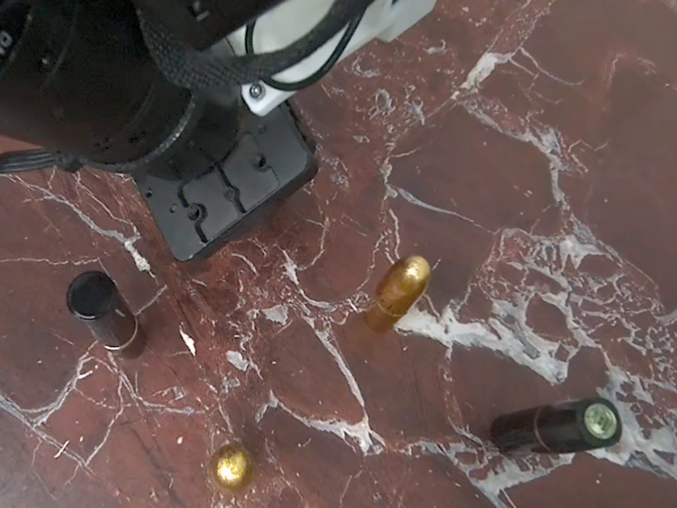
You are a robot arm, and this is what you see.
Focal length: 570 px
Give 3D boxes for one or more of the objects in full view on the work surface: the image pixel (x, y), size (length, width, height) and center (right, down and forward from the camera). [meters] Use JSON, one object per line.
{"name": "dark cylindrical tube", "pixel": [581, 425], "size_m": [0.019, 0.018, 0.079], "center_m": [0.092, 0.076, 0.268]}
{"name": "dark cylindrical tube", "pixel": [93, 297], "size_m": [0.020, 0.018, 0.081], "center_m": [-0.102, 0.032, 0.252]}
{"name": "small gold object", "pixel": [408, 278], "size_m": [0.016, 0.014, 0.072], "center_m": [0.025, 0.022, 0.282]}

